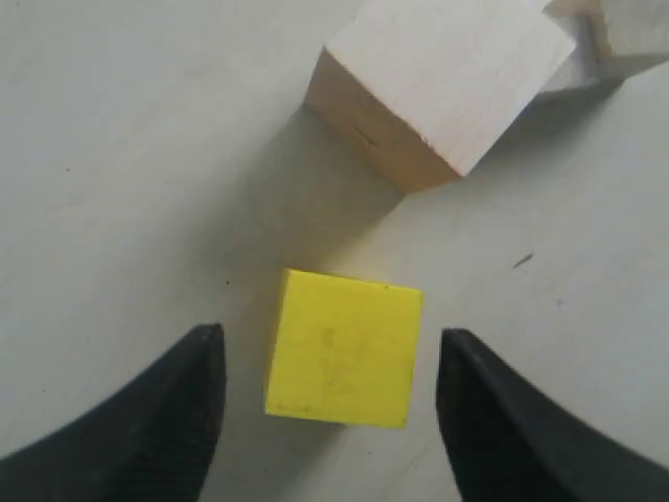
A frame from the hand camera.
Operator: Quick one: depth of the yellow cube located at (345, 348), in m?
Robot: 0.210 m
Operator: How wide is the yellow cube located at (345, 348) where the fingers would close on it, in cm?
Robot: 5.9 cm
